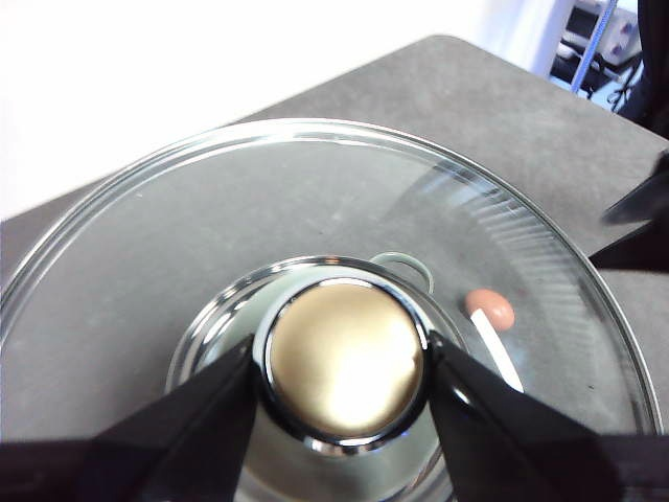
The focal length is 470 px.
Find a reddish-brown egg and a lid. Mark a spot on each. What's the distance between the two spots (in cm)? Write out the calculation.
Reddish-brown egg: pixel (488, 300), depth: about 54.7 cm
Lid: pixel (235, 199), depth: about 68.6 cm
Gap in the image plane: about 34.8 cm
Depth gap = 68.6 - 54.7 = 13.9 cm
Total distance = sqrt(gap in the image plane^2 + depth gap^2) = sqrt(34.8^2 + 13.9^2) = 37.5 cm
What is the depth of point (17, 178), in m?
0.624
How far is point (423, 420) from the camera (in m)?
0.123
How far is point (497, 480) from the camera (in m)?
0.083
